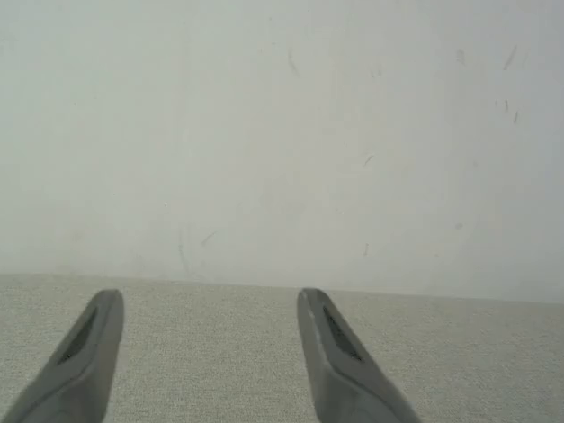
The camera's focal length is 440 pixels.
Comparing the point at (551,22) with the point at (470,250), the nearer to the camera is the point at (551,22).
The distance from the camera to the point at (536,130) is 62.8 cm.
The point at (290,77) has a depth from the camera of 55.7 cm.
The estimated distance from the point at (147,216) to the point at (470,250) is 47.9 cm.
The camera is separated from the point at (147,216) by 60.8 cm.
The range from the camera to the point at (255,174) is 60.3 cm.
Measured point to point, the point at (218,399) and the point at (290,77) are 39.2 cm apart.
